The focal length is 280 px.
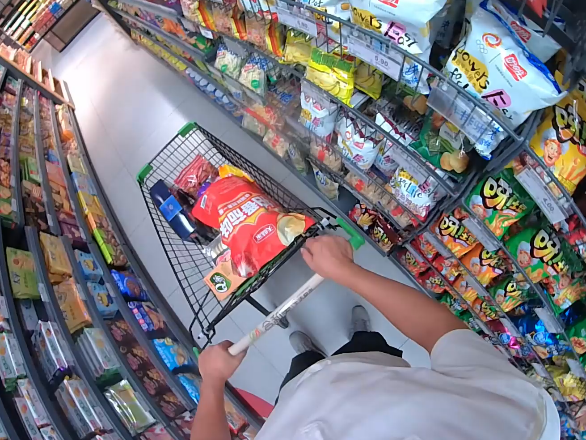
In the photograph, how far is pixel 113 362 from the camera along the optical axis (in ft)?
2.940

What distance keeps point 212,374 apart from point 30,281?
3.411 ft

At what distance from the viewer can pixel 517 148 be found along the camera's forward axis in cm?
26.5

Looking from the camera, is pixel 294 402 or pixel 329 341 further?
pixel 329 341

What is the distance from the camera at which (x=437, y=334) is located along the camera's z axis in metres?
0.378

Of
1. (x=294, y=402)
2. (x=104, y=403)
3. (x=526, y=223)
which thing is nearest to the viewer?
(x=294, y=402)

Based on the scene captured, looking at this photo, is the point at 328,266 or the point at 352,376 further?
the point at 328,266

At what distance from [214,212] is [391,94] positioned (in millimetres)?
686

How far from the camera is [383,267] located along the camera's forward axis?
1406 mm

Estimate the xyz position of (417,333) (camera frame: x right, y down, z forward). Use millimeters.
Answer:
(213, 190, 404)

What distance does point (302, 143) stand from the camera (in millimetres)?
1330

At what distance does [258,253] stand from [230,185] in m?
0.281

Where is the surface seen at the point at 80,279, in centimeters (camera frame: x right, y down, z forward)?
(-112.0, 31.9, 111.5)

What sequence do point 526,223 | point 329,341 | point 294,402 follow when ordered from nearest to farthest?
1. point 294,402
2. point 526,223
3. point 329,341

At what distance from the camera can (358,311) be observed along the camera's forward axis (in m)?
1.364

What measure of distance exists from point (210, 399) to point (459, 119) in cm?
69.9

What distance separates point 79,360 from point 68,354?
2.04 inches

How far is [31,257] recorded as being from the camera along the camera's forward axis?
0.864 metres

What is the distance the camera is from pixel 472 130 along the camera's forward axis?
1.075 ft

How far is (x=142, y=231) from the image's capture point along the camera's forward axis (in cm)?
183.0

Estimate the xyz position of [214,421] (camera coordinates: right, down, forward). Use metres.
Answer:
(-0.150, 0.405, 0.426)

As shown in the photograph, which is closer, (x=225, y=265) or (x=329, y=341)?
(x=225, y=265)

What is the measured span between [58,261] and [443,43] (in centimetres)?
170.8
